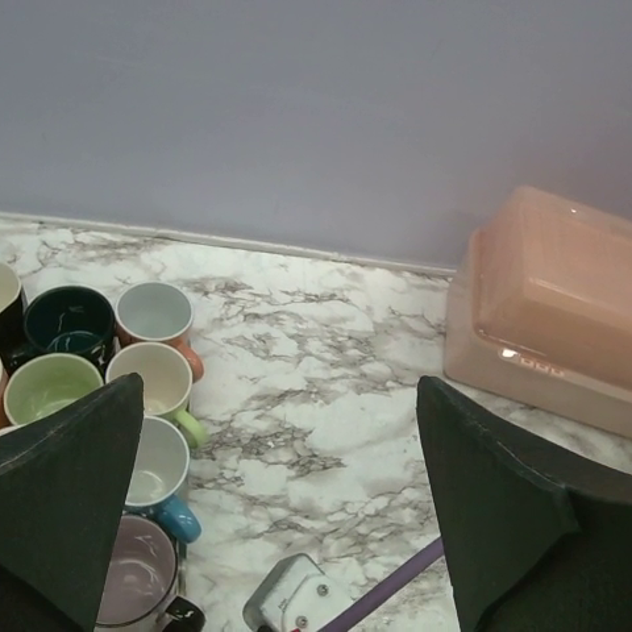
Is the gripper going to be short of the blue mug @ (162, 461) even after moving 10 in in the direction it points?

No.

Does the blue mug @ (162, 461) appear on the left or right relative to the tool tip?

Left.

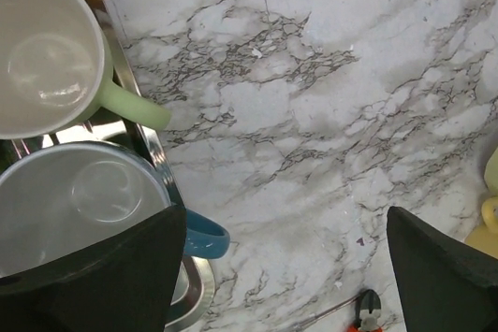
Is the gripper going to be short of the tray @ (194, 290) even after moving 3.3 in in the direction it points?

No.

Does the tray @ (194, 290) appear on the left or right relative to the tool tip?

Left.

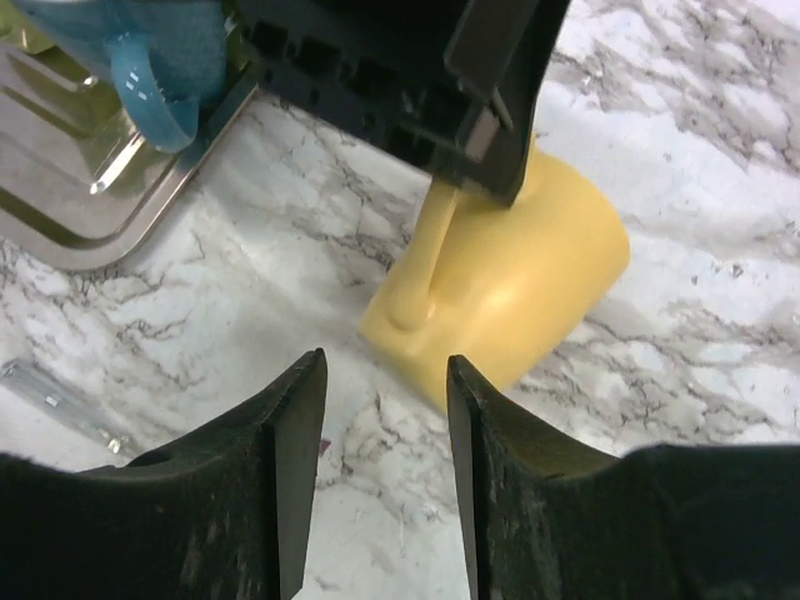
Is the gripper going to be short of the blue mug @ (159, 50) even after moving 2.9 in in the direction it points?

Yes.

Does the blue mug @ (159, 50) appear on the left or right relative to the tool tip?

Left.

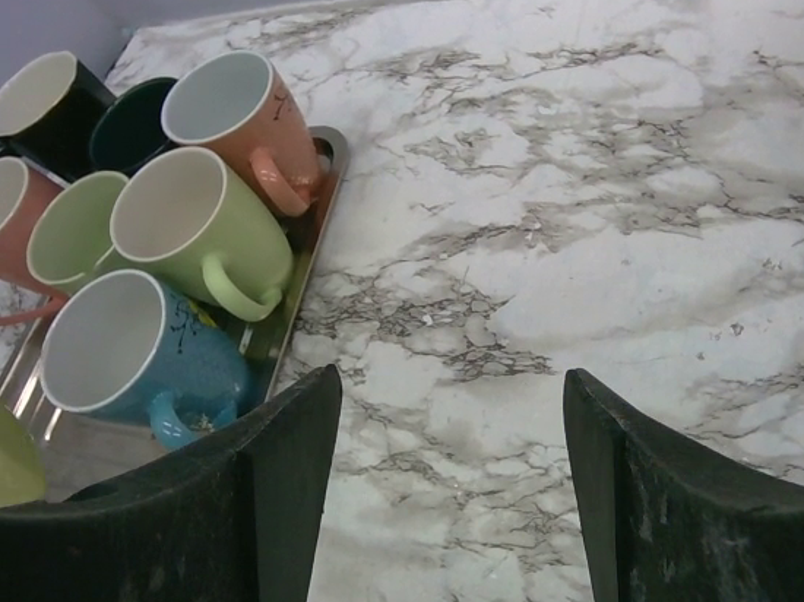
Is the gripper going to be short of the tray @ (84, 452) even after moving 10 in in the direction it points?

No.

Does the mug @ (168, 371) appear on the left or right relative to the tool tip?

Left.

